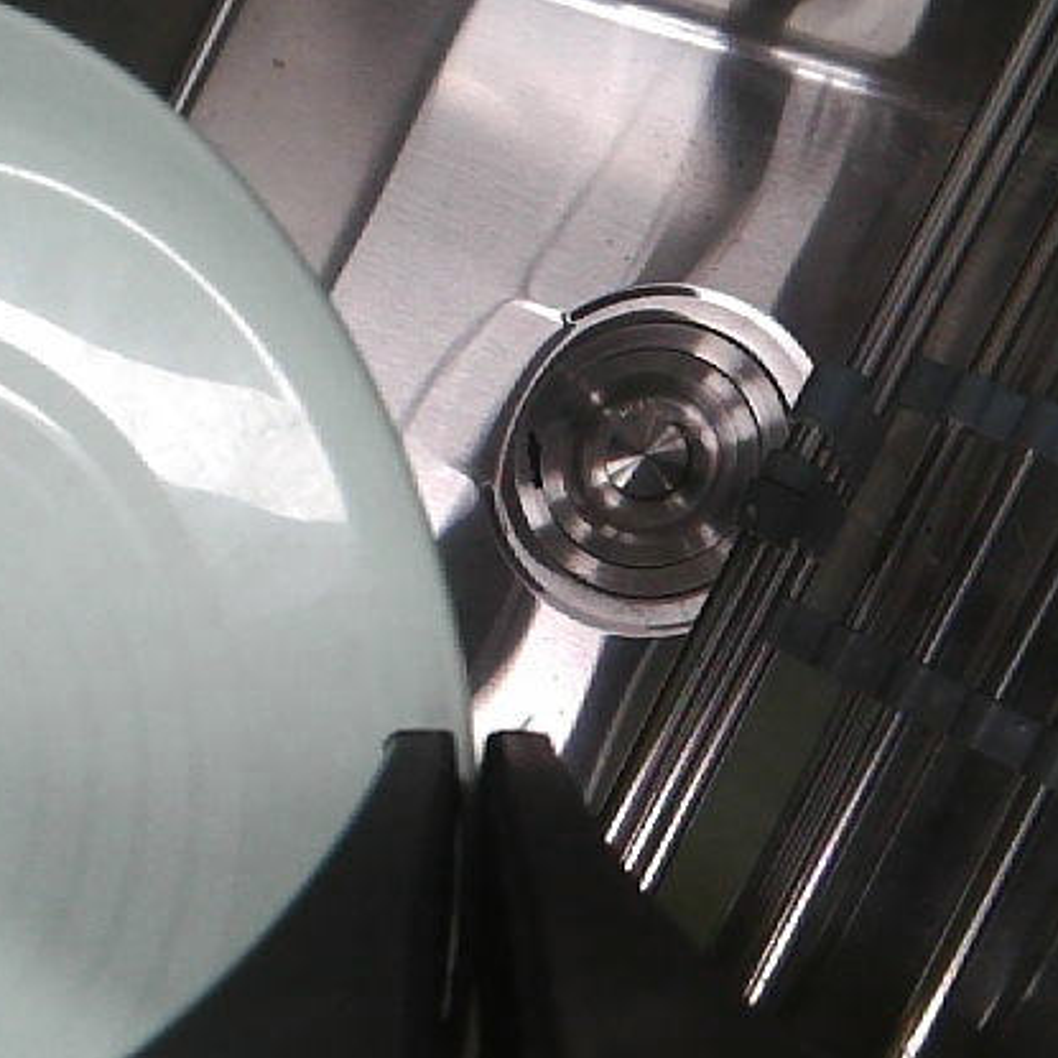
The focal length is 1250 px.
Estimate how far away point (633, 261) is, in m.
0.51
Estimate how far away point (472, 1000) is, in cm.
11.0
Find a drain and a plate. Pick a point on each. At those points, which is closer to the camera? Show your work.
Drain: pixel (646, 414), depth: about 50.0 cm
Plate: pixel (52, 600), depth: about 15.2 cm
Depths: 15.2 < 50.0
Closer: plate
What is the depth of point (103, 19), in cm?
55.2
